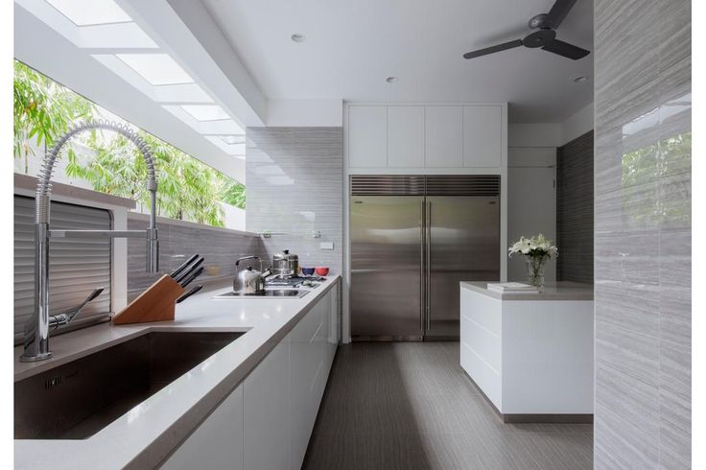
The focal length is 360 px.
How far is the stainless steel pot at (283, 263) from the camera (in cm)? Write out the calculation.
Endpoints: (270, 268), (299, 268)
Physical span ~ 29.1 cm
Span in pixels = 299 - 270 = 29 px
Depth = focal length * physical span / span in pixels = 360 * 29.1 / 29 = 361.2 cm
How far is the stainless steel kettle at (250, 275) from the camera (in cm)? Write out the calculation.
Endpoints: (248, 255), (248, 294)
Physical span ~ 22.4 cm
Span in pixels = 294 - 255 = 39 px
Depth = focal length * physical span / span in pixels = 360 * 22.4 / 39 = 206.8 cm
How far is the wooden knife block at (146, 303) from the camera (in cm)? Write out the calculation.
Endpoints: (115, 325), (173, 278)
Physical span ~ 25.8 cm
Span in pixels = sqrt((173 - 115)**2 + (325 - 278)**2) = 75 px
Depth = focal length * physical span / span in pixels = 360 * 25.8 / 75 = 123.8 cm
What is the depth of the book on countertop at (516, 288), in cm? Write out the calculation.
Endpoints: (486, 287), (538, 288)
Physical span ~ 32.7 cm
Span in pixels = sqrt((538 - 486)**2 + (288 - 287)**2) = 52 px
Depth = focal length * physical span / span in pixels = 360 * 32.7 / 52 = 226.4 cm
